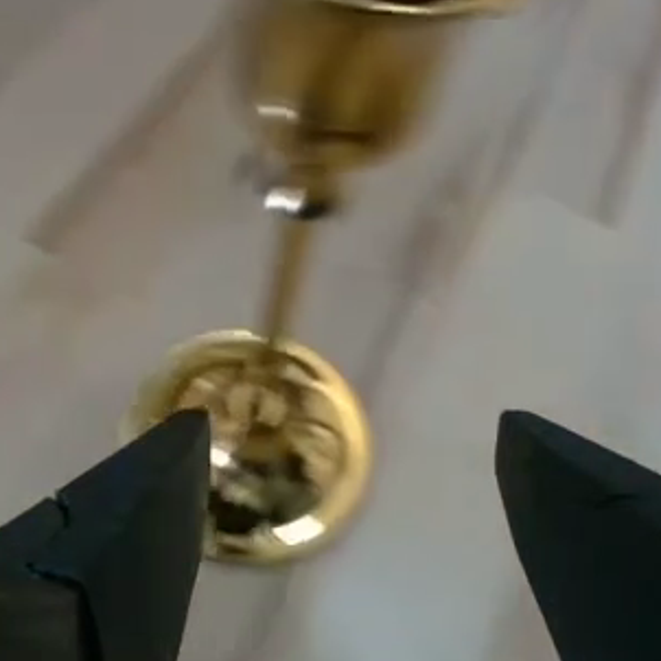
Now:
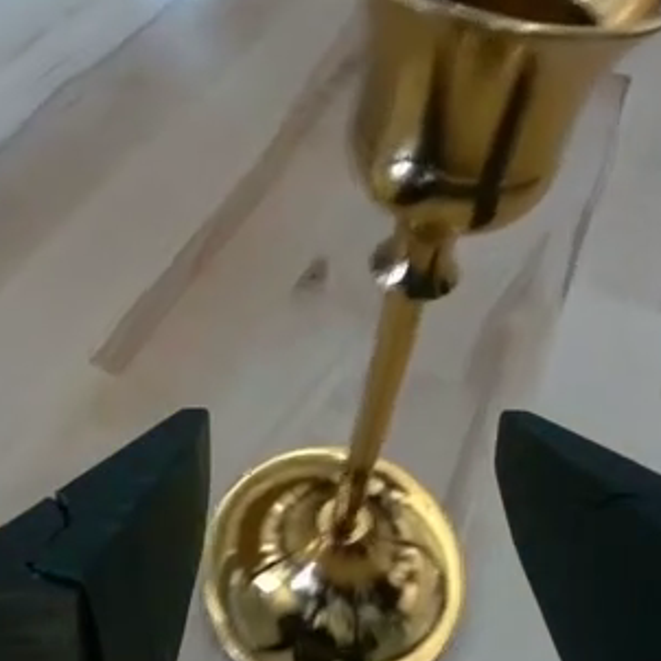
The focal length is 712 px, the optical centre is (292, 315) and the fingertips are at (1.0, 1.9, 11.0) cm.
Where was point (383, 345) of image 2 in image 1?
[281, 255]
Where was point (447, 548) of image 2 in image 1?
[354, 426]
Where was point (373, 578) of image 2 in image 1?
[283, 454]
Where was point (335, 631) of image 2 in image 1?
[251, 501]
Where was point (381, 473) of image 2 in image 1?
[296, 359]
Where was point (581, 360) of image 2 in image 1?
[506, 258]
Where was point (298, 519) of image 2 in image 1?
[217, 397]
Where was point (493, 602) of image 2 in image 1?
[395, 476]
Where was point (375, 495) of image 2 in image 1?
[287, 379]
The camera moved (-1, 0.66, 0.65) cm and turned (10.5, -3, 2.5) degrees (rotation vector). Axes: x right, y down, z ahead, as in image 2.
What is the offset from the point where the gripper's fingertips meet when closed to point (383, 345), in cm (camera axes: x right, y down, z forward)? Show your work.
Same point in image 1: (281, 255)
Lens distortion: small
Corrected for the turn = (281, 255) rotated by (-10.5, 3, -2.5) degrees = (319, 386)
Disparity in x = 319 - 383 = -64 px
Pixels from centre = 319 - 292 = 27 px
Depth = (focal length * move right - pixels from centre * move ahead) / disparity = (712 * (-1) - 27 * 0.65) / (-64) = (-712 - 17.55) / (-64) = -729.55 / (-64) = 11.4 cm
Right of the camera = (x - centre x) * depth / focal length = (383 - 292) * 11.4 / 712 = 1.5 cm
Down from the camera = (y - centre y) * depth / focal length = (345 - 315) * 11.4 / 712 = 0.5 cm
From the fingertips = (right, down, depth) - fingertips = (1.5, 0.5, 11.4) - (1.0, 1.9, 11.0) = (0.5, -1.4, 0.4) cm
Between the fingers? maybe
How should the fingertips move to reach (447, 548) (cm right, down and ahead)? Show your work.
Same point in image 1: (354, 426)
Lens distortion: small
Corrected for the turn = (354, 426) rotated by (-10.5, 3, -2.5) degrees = (404, 562)
Disparity in x = 404 - 447 = -43 px
Pixels from centre = 404 - 292 = 112 px
Depth = (focal length * move right - pixels from centre * move ahead) / disparity = (712 * (-1) - 112 * 0.65) / (-43) = (-712 - 72.8) / (-43) = -784.8 / (-43) = 18.3 cm
Right of the camera = (x - centre x) * depth / focal length = (447 - 292) * 18.3 / 712 = 4.0 cm
Down from the camera = (y - centre y) * depth / focal length = (548 - 315) * 18.3 / 712 = 6.0 cm
From the fingertips = (right, down, depth) - fingertips = (4.0, 6.0, 18.3) - (1.0, 1.9, 11.0) = (3.0, 4.1, 7.3) cm
Between the fingers? no
